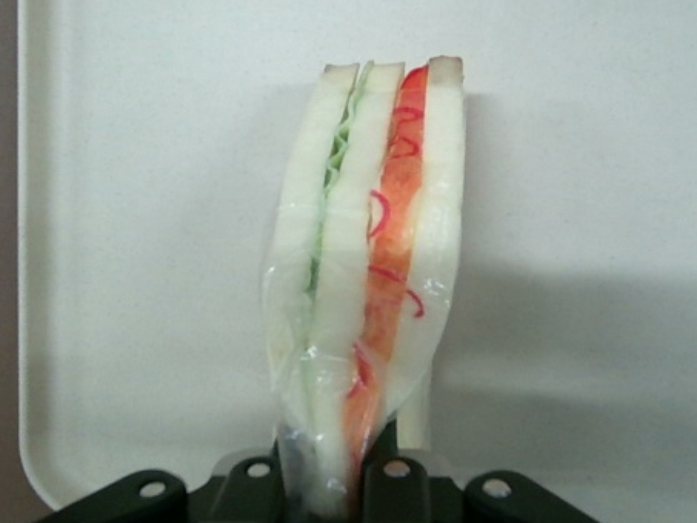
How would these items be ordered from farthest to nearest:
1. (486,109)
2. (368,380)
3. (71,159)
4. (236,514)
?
(71,159)
(486,109)
(368,380)
(236,514)

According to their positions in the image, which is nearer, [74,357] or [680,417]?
[680,417]

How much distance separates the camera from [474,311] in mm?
234

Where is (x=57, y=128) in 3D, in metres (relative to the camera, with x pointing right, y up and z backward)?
(-0.116, 0.053, -0.243)

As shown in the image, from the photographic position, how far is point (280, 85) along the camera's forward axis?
229 mm

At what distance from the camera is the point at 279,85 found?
0.229 meters

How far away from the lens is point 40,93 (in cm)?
24.0

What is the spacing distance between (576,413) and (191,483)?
16.2 centimetres

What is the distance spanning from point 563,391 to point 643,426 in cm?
3.5

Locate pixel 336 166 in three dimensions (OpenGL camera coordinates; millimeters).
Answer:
(-3, 25, -158)

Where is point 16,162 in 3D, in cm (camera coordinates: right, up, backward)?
(-13.5, 4.1, -25.1)

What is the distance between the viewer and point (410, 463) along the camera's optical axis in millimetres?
121

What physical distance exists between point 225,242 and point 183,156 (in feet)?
0.123

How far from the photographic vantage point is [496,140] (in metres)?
0.222

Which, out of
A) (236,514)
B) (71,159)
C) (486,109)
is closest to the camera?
(236,514)

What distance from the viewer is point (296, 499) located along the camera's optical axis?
126 millimetres

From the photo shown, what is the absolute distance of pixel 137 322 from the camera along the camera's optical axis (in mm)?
252

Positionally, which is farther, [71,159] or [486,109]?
[71,159]

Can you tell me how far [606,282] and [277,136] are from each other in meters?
0.140

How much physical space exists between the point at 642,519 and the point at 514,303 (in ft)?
0.344

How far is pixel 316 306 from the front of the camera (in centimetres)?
14.0

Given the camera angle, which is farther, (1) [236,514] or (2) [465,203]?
(2) [465,203]

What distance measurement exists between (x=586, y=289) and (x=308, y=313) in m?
0.134
